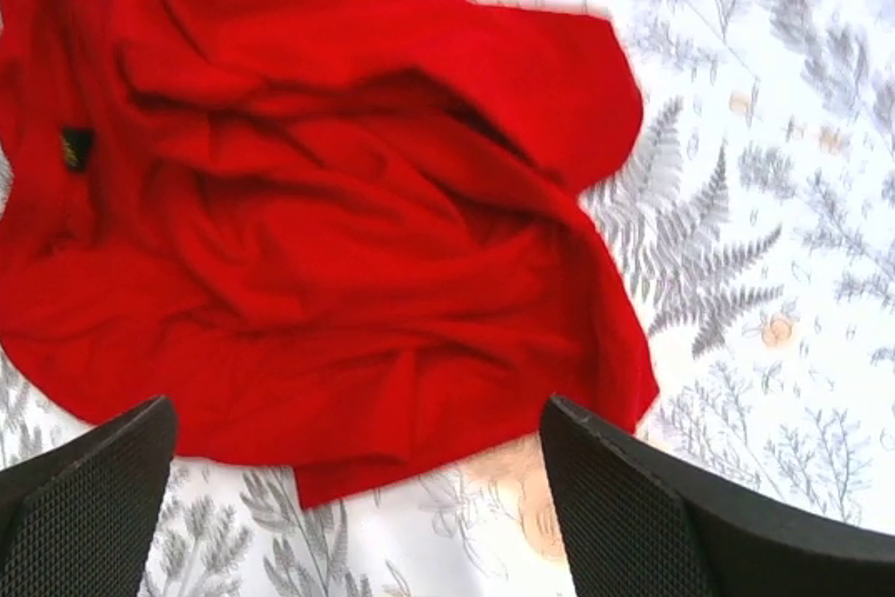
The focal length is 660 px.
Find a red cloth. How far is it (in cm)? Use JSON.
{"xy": [304, 244], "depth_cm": 24.6}
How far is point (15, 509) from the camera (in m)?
0.083
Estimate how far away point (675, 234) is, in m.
0.277
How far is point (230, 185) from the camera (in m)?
0.256
